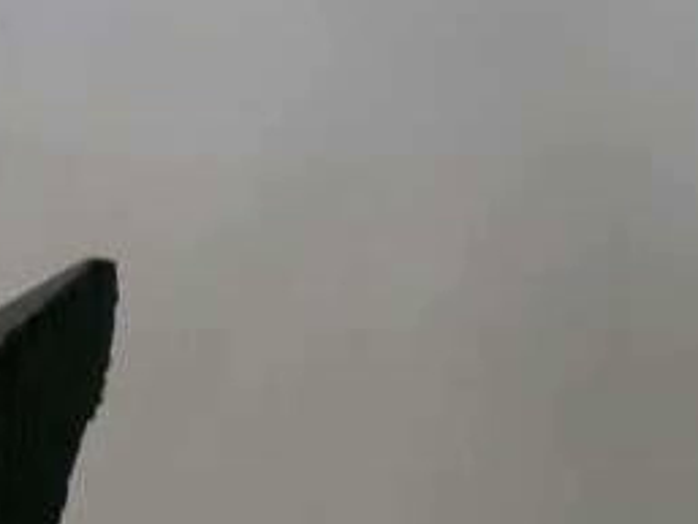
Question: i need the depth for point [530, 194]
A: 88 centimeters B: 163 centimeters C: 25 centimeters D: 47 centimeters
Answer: D

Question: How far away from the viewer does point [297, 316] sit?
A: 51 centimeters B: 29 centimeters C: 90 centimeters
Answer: A

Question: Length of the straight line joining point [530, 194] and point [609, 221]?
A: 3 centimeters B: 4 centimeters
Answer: B

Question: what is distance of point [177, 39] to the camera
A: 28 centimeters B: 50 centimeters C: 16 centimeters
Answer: B

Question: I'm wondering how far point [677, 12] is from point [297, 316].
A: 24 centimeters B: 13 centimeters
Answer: A

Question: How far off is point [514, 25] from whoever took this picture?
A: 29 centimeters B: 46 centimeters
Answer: B

